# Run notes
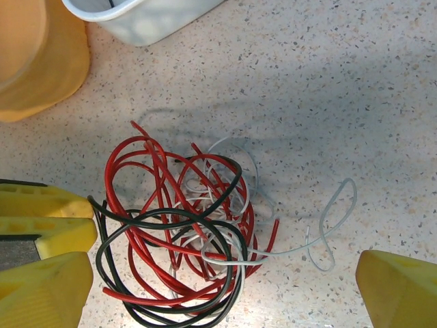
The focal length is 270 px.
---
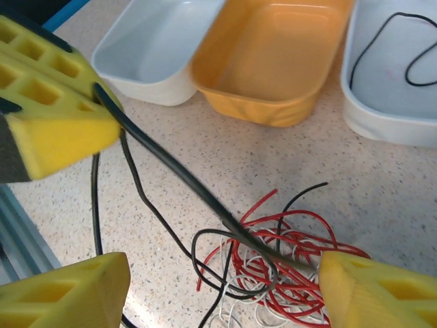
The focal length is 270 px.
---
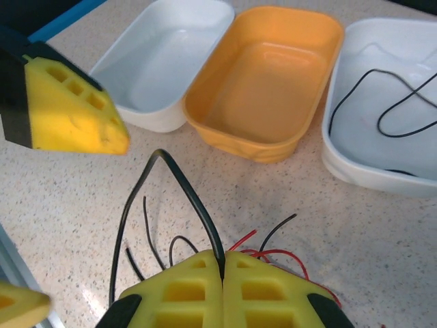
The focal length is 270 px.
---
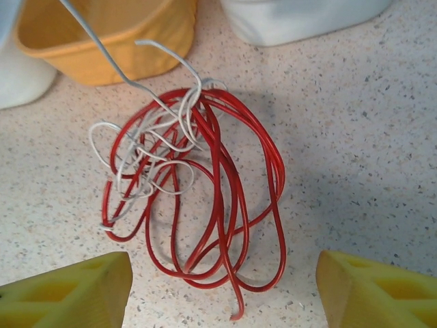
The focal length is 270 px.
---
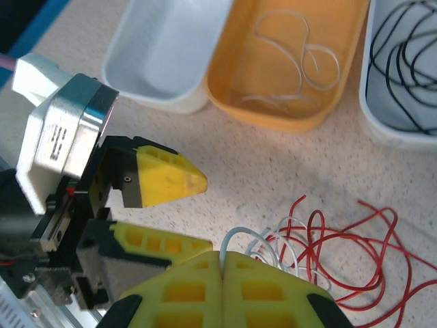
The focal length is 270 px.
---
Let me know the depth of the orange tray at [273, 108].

36.2cm.

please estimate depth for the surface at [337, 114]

34.4cm.

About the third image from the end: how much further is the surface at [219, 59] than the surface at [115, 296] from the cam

8.7cm.

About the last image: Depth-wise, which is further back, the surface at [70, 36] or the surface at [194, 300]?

The surface at [70, 36].

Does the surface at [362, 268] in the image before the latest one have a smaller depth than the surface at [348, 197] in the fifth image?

Yes.

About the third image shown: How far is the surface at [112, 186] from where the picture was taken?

37.4cm.

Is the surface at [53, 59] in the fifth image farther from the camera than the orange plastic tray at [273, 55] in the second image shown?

Yes.

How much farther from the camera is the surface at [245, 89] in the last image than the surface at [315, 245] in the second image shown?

11.7cm.

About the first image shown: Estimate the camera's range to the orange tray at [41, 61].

22.0cm.

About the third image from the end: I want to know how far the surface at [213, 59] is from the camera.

37.8cm.

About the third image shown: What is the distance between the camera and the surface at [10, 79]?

13.8cm.

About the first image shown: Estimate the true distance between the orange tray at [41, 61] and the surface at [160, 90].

10.0cm.

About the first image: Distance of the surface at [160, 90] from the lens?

25.5cm.

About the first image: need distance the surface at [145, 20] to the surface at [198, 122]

9.4cm.

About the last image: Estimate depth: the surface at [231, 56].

37.7cm.

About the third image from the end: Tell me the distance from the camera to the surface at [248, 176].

35.5cm.

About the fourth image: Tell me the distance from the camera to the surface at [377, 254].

16.5cm.

